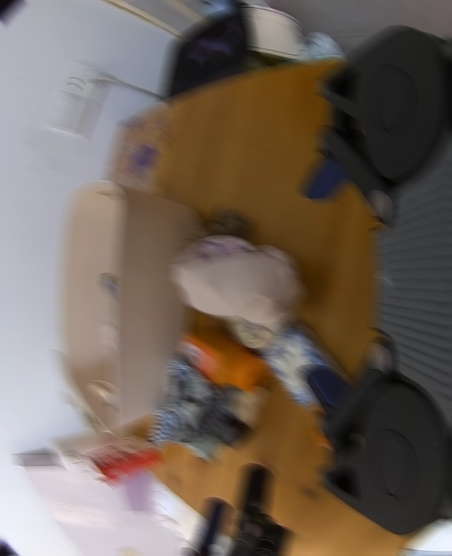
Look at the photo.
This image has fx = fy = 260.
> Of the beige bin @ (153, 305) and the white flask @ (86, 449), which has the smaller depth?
the beige bin
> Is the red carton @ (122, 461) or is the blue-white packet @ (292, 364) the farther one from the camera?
the red carton
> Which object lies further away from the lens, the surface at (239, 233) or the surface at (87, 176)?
the surface at (87, 176)
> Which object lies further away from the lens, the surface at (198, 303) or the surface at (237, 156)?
the surface at (237, 156)
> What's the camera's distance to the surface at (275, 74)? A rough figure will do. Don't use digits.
two hundred thirty-nine millimetres
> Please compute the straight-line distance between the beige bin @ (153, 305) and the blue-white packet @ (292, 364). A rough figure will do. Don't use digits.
one hundred forty-five millimetres
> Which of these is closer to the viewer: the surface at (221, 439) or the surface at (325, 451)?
the surface at (325, 451)
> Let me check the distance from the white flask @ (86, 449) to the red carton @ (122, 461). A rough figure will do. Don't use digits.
ninety-one millimetres
